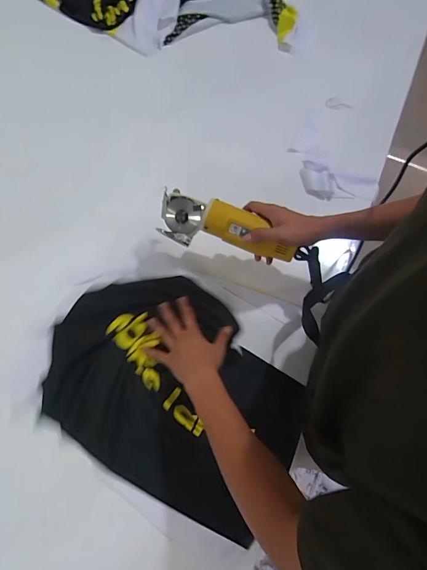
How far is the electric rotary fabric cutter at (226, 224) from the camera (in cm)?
61.0
